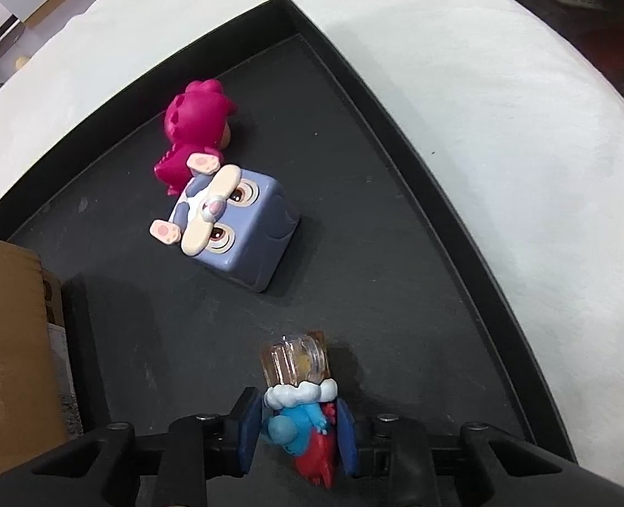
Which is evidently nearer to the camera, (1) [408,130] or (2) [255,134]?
(1) [408,130]

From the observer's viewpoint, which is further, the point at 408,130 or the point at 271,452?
the point at 408,130

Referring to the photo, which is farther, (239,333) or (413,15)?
(413,15)

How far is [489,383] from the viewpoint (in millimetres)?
142

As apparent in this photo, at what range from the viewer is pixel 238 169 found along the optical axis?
0.535 feet

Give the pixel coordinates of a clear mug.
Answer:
(297,422)

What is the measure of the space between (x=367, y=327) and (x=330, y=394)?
48 mm

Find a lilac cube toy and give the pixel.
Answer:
(236, 229)

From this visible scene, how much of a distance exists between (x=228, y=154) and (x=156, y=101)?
0.076m

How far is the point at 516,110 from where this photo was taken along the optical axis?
0.174 metres

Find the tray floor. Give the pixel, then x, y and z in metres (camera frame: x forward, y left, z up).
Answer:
(396, 246), at (0.172, -0.036, 0.003)

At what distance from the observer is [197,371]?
0.582 feet

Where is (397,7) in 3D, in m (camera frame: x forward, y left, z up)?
(0.226, -0.055, 0.159)

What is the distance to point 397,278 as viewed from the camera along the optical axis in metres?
0.167

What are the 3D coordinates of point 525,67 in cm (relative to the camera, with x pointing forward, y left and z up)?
(18.2, -11.3, 10.2)

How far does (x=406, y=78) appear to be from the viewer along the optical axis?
200mm

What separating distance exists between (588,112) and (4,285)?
0.306m

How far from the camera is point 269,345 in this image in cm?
13.2

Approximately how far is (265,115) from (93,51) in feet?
0.906

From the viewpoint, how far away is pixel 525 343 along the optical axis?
0.117 meters
